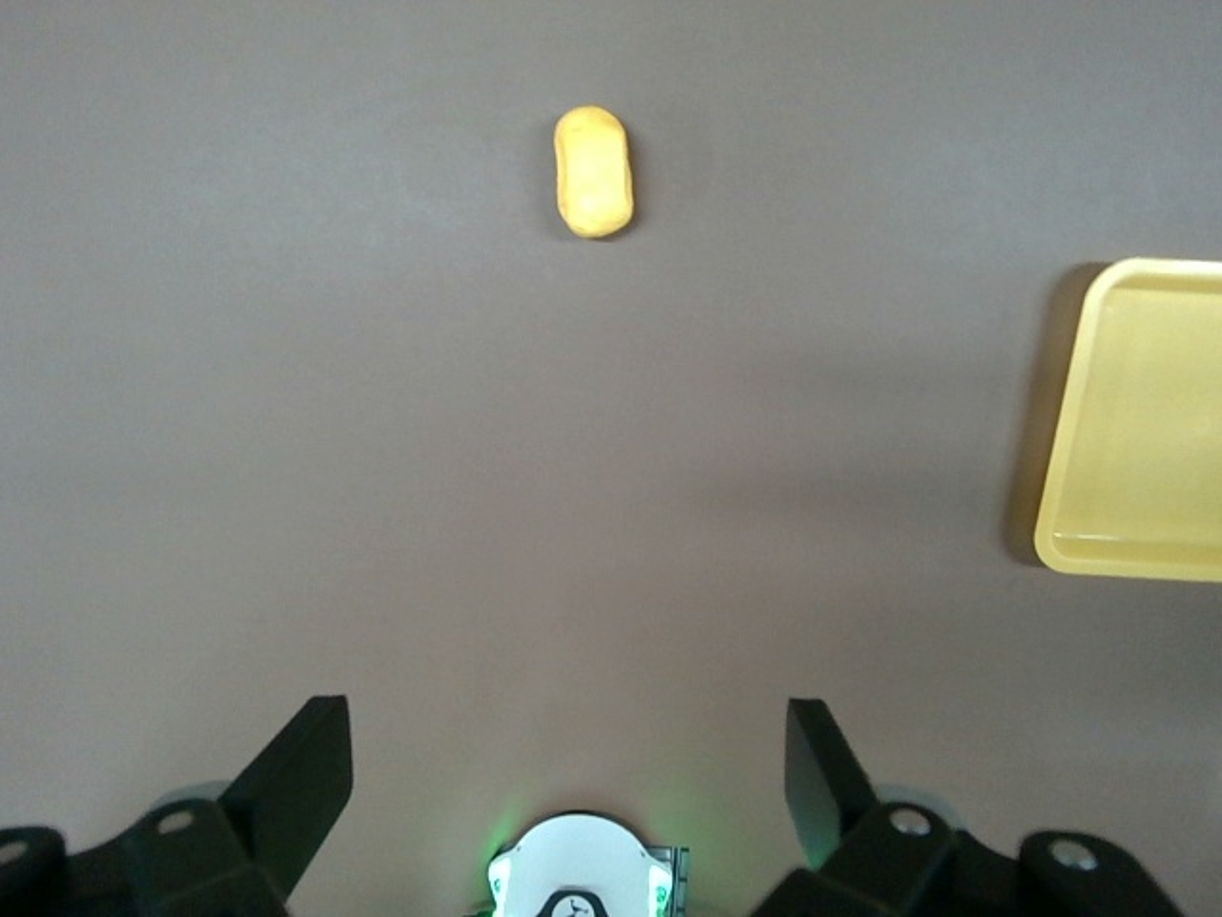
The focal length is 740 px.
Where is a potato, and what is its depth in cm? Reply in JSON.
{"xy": [592, 174], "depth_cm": 52.6}
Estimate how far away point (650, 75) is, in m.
0.55
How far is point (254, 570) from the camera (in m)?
0.67
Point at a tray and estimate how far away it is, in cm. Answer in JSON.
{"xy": [1054, 547], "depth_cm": 62.8}
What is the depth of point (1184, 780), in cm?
68.9
